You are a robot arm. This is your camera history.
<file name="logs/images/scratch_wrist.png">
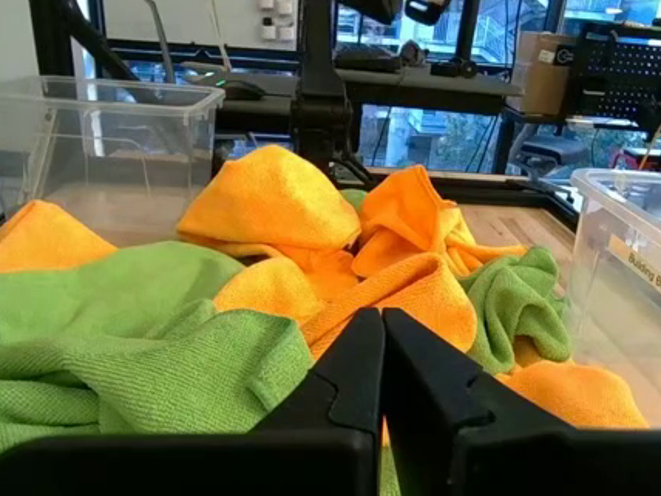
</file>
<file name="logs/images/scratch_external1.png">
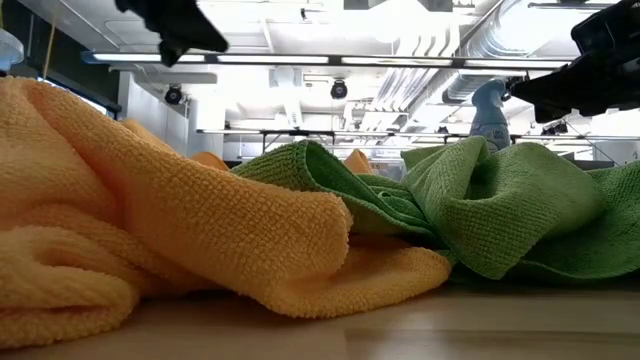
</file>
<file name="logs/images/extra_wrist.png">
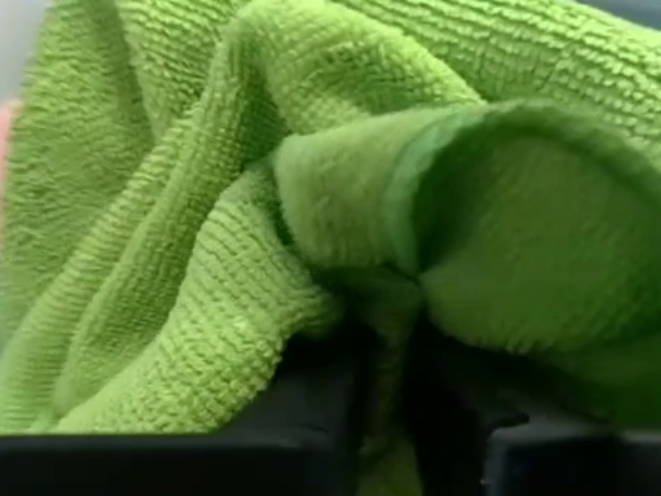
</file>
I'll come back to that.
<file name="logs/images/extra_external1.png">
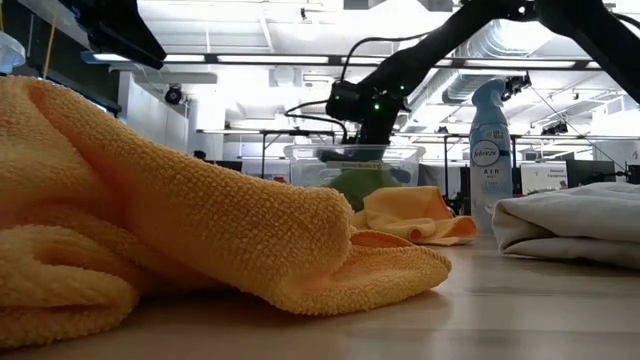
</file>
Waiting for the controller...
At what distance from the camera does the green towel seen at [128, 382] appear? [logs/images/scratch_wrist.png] Around 18.9 cm.
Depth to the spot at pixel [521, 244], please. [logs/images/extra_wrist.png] Around 7.1 cm.
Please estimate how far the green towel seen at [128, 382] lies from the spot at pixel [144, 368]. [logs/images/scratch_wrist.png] Around 0.7 cm.
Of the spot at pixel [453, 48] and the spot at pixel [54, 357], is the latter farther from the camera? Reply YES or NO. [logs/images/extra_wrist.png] YES.
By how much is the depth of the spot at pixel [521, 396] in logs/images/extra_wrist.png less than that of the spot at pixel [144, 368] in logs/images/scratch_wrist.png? 12.6 cm.
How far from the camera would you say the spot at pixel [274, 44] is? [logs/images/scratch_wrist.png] Around 313.7 cm.
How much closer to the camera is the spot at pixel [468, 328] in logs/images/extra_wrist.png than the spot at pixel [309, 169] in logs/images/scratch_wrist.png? 44.0 cm.
